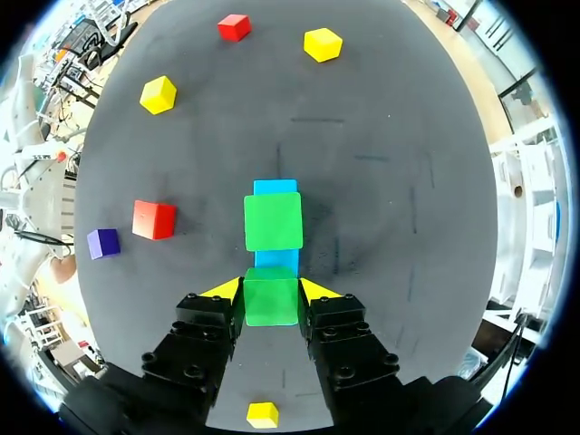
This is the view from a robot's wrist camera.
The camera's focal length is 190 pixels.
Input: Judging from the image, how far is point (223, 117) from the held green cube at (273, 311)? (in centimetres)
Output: 16.9
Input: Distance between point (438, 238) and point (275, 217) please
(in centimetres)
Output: 17.6
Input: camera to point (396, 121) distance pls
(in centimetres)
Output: 15.5
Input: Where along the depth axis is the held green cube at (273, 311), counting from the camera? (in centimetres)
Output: 9.3
